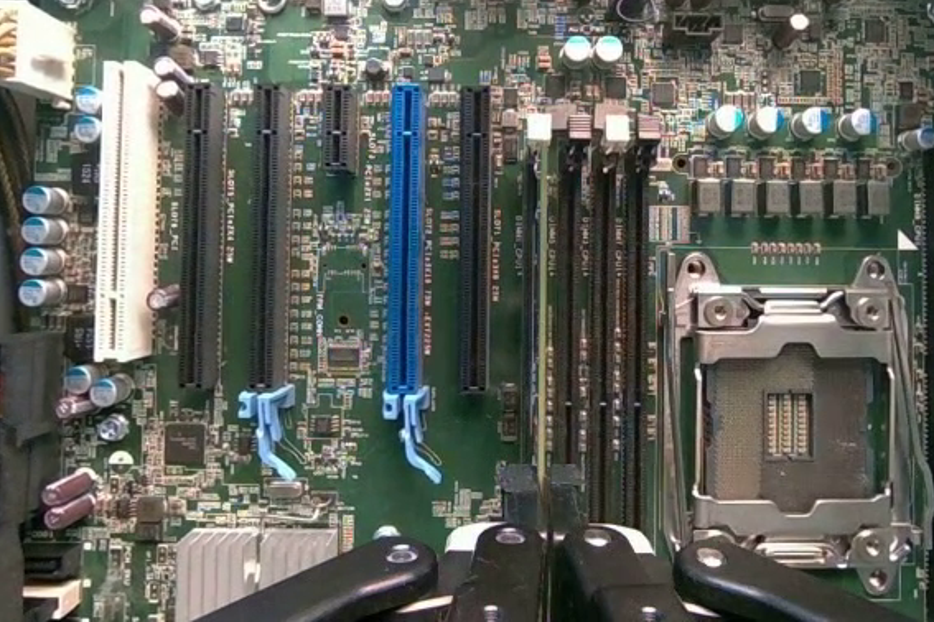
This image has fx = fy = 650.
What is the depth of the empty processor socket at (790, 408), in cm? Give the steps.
True size: about 6.2 cm
Edge pixels: (693, 413), (896, 403)
Size in the image = sqrt((896 - 693)^2 + (413 - 403)^2) = 203 px
Depth = focal length * true size / size in the image = 650 * 6.2 / 203 = 19.9 cm
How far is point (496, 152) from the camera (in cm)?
20.0
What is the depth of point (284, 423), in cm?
19.6
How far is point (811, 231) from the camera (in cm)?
20.1
